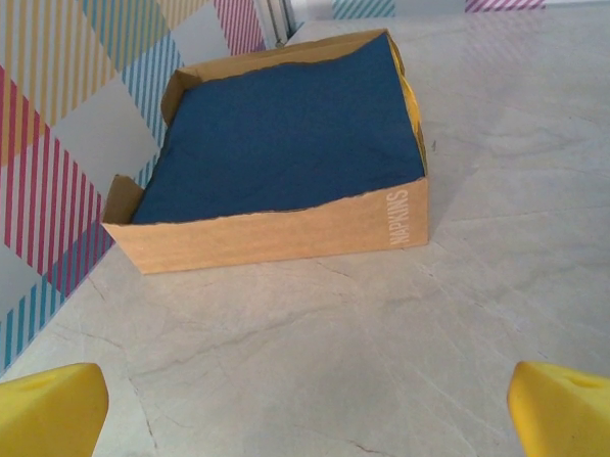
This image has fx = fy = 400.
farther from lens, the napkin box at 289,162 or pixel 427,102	Pixel 427,102
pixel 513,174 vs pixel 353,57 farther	Pixel 353,57
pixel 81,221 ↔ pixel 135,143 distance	9.6 centimeters
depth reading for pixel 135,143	40.5 centimeters
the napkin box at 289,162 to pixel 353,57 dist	13.9 centimeters
